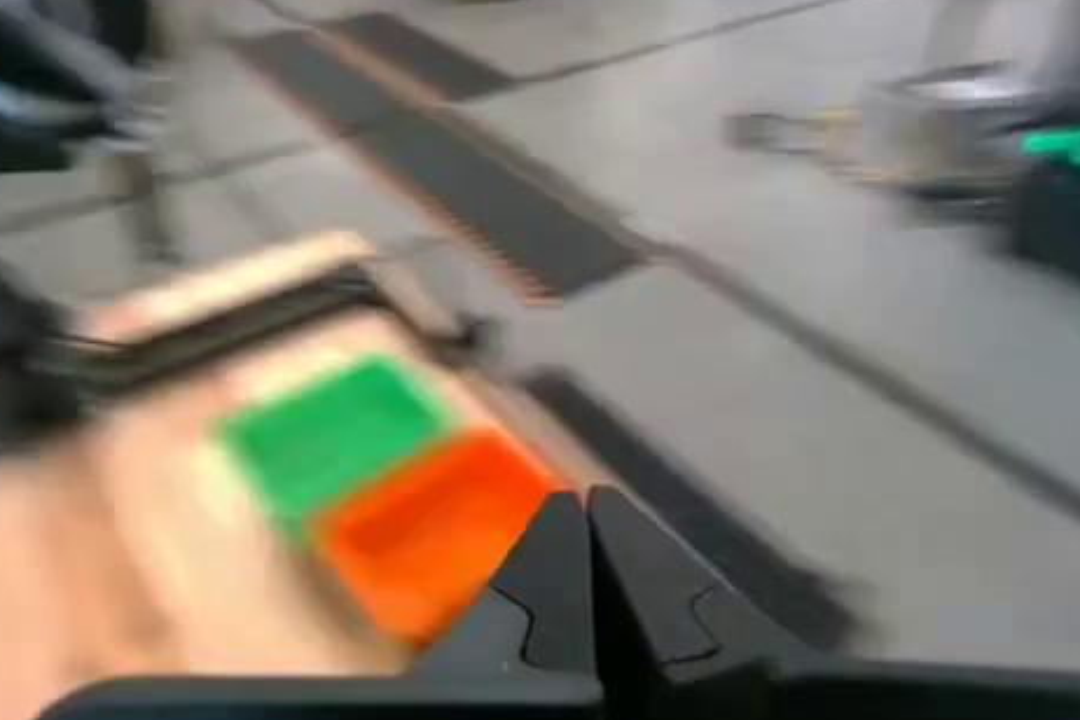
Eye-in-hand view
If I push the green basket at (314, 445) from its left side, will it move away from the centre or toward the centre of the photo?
Toward the centre.
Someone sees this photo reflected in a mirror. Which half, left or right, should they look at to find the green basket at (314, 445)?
Right.
